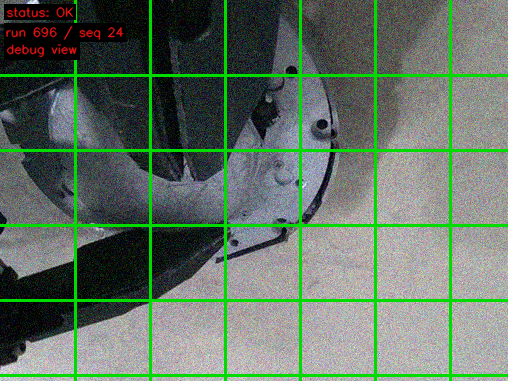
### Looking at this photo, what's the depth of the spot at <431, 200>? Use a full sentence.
By my estimate, the spot at <431, 200> is 6.3 inches from the camera.

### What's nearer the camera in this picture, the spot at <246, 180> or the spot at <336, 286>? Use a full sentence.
Looking at the spot at <246, 180> and the spot at <336, 286>, the camera sits closer to the spot at <246, 180>.

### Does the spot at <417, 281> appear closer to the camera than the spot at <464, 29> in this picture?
No.

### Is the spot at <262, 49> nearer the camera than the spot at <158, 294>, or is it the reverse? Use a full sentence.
Of the spot at <262, 49> and the spot at <158, 294>, the camera is closer to the spot at <262, 49>.

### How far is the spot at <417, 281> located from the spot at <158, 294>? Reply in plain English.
Straight-line distance, the spot at <417, 281> to the spot at <158, 294>: 4.8 inches.

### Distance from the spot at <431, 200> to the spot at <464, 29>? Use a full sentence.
In the real scene, the spot at <464, 29> and the spot at <431, 200> are separated by 2.5 inches, point to point.

